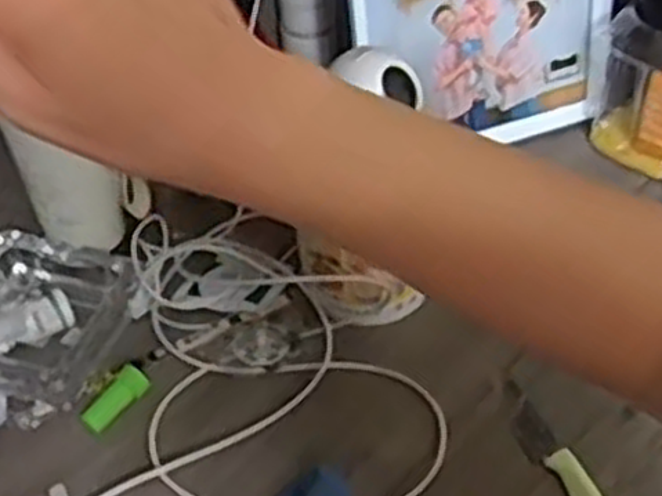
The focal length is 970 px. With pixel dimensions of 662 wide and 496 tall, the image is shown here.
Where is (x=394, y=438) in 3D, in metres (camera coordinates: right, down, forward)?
(0.049, 0.146, 0.747)

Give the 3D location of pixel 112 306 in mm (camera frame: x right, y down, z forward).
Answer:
(-182, 49, 840)

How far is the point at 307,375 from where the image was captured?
2.563 ft

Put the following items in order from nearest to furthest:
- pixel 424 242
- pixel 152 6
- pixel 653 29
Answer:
pixel 152 6
pixel 424 242
pixel 653 29

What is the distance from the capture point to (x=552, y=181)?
358mm

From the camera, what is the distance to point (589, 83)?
0.986m

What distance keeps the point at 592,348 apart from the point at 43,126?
0.204 metres

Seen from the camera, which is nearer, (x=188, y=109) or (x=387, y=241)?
(x=188, y=109)

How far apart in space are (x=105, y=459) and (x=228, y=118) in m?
0.488

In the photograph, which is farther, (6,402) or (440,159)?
(6,402)

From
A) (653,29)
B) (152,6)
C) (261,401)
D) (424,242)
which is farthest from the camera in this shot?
(653,29)

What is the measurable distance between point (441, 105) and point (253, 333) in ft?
0.983

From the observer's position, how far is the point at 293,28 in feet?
3.228

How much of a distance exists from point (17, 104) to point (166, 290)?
523 millimetres

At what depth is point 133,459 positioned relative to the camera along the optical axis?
2.418 ft

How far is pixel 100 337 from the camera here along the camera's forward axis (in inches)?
32.30

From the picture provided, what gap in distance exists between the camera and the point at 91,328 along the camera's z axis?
2.725 feet

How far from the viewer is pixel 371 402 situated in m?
0.765

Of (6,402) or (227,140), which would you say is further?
(6,402)

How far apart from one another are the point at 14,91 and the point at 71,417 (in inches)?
19.98

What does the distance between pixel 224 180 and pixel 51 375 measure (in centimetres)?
50.7

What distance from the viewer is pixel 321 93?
1.081ft

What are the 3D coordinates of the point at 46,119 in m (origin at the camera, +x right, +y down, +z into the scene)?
(-0.086, -0.039, 0.304)
